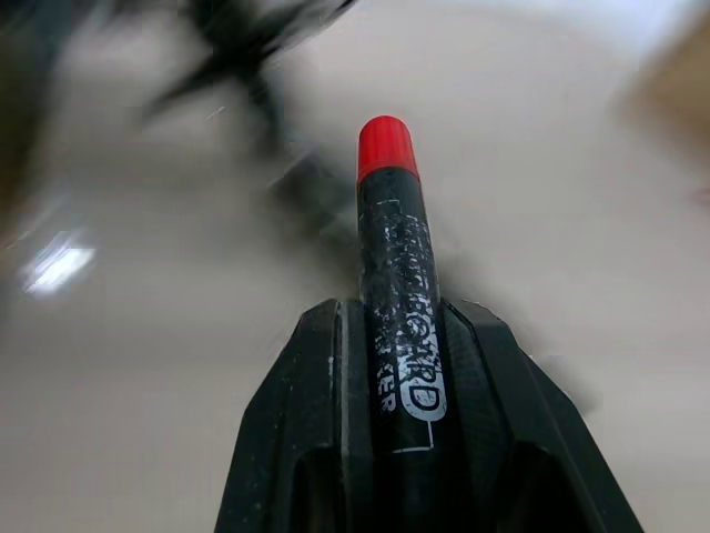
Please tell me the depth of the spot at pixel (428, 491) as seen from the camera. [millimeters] 62 mm
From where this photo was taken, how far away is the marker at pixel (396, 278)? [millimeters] 86 mm
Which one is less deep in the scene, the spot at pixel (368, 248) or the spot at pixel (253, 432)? the spot at pixel (253, 432)
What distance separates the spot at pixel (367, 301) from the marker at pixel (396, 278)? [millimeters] 7 mm
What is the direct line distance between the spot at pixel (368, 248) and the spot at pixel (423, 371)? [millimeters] 33 mm
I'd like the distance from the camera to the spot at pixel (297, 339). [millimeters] 74 mm
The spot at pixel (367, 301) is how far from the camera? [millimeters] 86 mm
